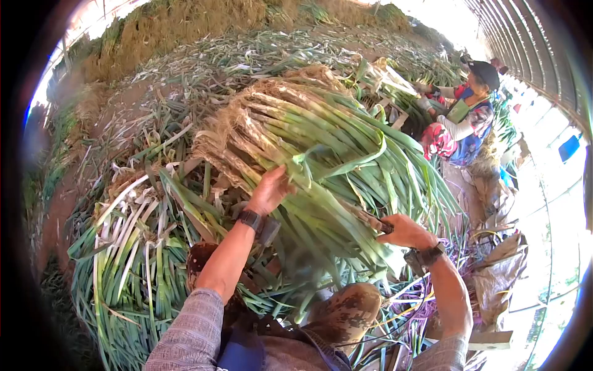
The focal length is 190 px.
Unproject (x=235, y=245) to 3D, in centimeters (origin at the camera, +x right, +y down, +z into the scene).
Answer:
(-15.7, 12.1, 36.8)

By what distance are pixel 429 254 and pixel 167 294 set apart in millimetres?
952

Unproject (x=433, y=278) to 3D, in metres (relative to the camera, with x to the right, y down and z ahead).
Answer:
(0.267, 0.194, 0.311)

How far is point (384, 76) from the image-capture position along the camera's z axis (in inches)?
38.27

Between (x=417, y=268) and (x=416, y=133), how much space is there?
117.4 centimetres

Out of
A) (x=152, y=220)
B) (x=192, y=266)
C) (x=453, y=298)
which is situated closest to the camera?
(x=453, y=298)

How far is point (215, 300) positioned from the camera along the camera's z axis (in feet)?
0.831

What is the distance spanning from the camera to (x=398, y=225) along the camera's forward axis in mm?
391

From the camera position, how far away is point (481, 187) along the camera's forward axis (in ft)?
4.697

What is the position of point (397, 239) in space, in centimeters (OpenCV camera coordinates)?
(19.3, 11.1, 37.6)

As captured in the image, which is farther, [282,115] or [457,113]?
[457,113]

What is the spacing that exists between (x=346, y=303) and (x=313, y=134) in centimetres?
50.9

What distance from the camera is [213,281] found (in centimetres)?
30.2

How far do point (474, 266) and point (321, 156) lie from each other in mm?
1427

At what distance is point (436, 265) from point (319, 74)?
97.5 cm

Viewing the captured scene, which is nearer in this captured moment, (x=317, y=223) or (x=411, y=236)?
(x=411, y=236)

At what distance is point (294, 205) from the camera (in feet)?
1.781

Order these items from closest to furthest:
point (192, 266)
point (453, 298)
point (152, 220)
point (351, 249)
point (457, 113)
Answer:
point (453, 298) → point (192, 266) → point (351, 249) → point (152, 220) → point (457, 113)

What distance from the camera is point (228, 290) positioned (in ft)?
1.055

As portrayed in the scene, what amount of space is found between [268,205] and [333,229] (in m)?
0.197

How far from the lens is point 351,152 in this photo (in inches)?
23.14

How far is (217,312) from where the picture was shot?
0.230 m

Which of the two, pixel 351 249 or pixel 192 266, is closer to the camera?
pixel 192 266
